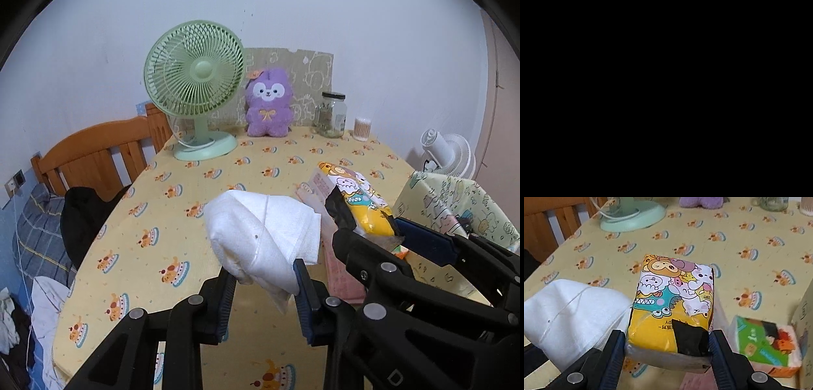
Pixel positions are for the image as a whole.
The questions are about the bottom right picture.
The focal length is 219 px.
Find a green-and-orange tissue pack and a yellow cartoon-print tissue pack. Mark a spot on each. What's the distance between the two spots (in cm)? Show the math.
Green-and-orange tissue pack: at (766, 345), depth ≈ 18.6 cm
Yellow cartoon-print tissue pack: at (674, 299), depth ≈ 12.7 cm
Offset across the image ≈ 10.3 cm
Depth offset = 18.6 − 12.7 = 5.9 cm
Straight-line distance = √(offset across the image² + depth offset²) = √(10.3² + 5.9²) = 11.9 cm
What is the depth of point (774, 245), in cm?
38.1
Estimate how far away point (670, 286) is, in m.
0.133
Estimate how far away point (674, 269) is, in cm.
14.5
